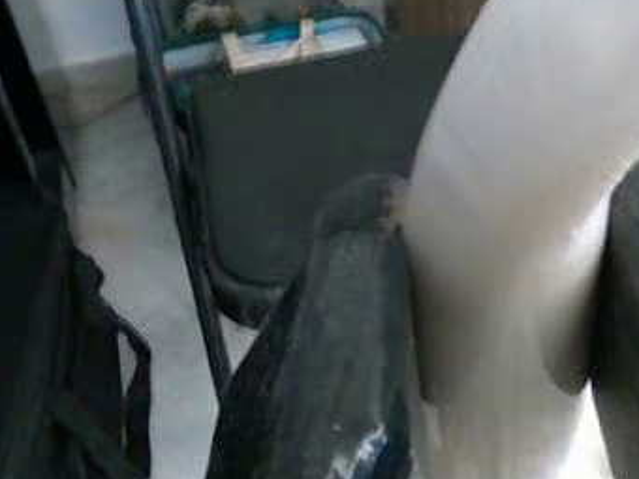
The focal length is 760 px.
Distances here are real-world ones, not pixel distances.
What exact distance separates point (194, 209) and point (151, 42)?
16.1 centimetres

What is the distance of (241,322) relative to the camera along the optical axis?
60.2 centimetres

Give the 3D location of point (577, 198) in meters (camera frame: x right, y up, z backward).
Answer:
(0.021, 0.003, -0.061)

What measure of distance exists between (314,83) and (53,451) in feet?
1.480

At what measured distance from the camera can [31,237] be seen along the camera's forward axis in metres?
0.933

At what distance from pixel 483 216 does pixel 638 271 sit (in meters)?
0.014

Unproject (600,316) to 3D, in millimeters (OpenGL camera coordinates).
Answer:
(27, -7, -73)

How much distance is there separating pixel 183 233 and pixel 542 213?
0.704 m

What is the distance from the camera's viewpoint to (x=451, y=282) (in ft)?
0.235

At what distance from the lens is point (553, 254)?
65 mm

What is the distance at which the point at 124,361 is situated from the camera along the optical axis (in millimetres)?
1002

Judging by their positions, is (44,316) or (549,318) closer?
(549,318)

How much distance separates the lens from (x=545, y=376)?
7.7cm

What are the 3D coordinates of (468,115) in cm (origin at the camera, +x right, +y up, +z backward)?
(1.3, 1.1, -6.5)

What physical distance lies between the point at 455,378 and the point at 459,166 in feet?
0.083

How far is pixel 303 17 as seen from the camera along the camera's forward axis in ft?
3.870

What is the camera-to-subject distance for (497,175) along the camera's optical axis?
6.3 cm

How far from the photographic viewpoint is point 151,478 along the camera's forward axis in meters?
0.965

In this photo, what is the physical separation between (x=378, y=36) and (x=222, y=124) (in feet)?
1.474

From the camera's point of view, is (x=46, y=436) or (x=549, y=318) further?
(x=46, y=436)
